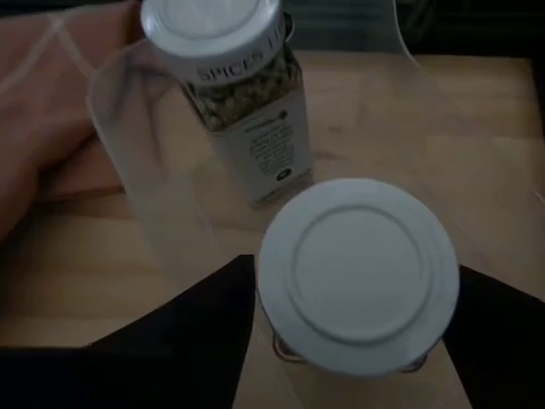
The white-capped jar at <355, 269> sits 2.4 cm from the gripper's fingertips.
